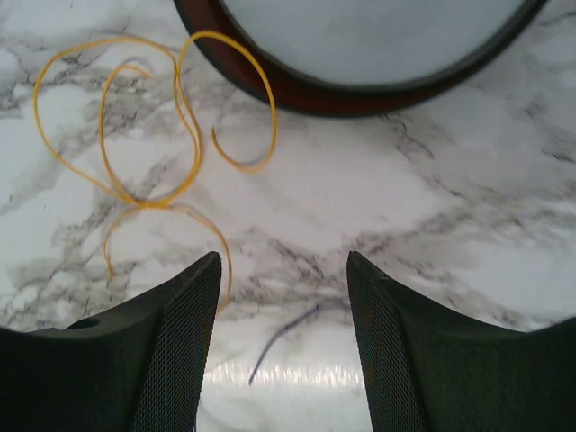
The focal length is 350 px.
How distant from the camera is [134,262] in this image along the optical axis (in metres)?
0.261

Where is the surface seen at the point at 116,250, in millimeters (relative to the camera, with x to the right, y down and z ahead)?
(-130, 25, 264)

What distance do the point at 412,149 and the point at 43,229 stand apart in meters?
0.281

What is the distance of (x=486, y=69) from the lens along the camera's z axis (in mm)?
186

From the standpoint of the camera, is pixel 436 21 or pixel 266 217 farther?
pixel 266 217

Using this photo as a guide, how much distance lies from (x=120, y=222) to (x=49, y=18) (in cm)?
15.1

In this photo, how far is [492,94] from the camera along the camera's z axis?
0.613ft

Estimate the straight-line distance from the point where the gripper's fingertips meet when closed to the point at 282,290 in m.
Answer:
0.091

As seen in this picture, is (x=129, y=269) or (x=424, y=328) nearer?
(x=424, y=328)

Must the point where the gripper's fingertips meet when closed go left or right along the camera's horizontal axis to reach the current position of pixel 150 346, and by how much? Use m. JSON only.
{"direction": "left", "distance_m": 0.023}

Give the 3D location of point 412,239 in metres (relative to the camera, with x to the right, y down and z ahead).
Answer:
(0.073, 0.013, 0.209)

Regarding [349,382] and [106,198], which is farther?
[106,198]

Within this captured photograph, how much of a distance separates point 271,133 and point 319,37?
62 mm

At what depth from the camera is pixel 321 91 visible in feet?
0.602

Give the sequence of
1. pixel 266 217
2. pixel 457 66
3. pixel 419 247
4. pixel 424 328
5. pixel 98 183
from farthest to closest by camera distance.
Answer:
pixel 98 183 → pixel 266 217 → pixel 419 247 → pixel 457 66 → pixel 424 328

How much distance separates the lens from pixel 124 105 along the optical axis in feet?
0.796

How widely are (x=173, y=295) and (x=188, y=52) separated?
0.606 ft

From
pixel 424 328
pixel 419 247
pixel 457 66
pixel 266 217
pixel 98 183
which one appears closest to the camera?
pixel 424 328

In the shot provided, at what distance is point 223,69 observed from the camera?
0.636ft

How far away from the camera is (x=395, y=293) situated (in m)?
0.098

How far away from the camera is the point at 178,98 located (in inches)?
9.13

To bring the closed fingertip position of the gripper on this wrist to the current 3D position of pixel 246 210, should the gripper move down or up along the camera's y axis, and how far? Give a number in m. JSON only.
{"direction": "up", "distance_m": 0.023}

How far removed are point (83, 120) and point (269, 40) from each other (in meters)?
0.154

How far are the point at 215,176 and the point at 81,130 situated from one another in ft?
0.363

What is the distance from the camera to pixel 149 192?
0.249 metres

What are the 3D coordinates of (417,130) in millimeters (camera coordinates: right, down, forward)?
(72, -50, 199)

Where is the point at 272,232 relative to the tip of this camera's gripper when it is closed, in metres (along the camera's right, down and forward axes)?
(-0.006, -0.008, 0.082)
